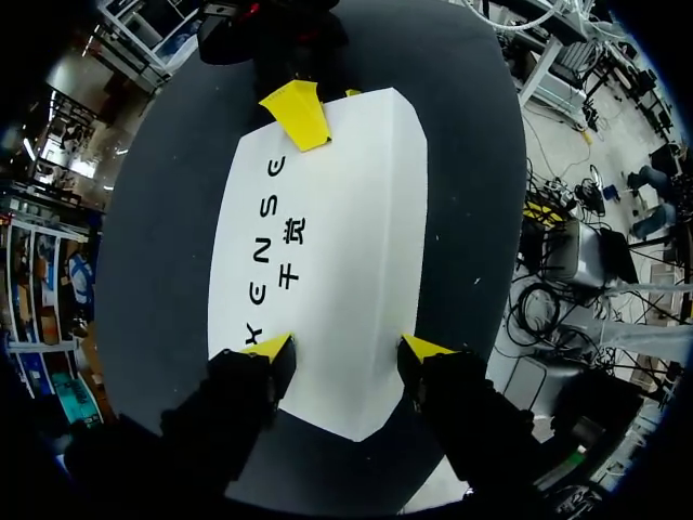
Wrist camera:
In camera coordinates, the point at <270, 387> has a depth of 7.3 cm.
The actual distance between the point at <504, 390> and the point at <188, 210> is close to 115.8 cm.
As the crow flies, the point at <380, 116> to the point at <270, 387> is 13.9 cm.
By my estimate, the point at <188, 210> is 21.4 cm from the camera.
The distance from the camera to the point at <504, 390> is 68.0 cm.
From the lens, the point at <376, 330> is about 9.4 cm away.
The point at <379, 347> is at a depth of 9.5 cm.
The depth of the point at <380, 116> is 10.8 cm.
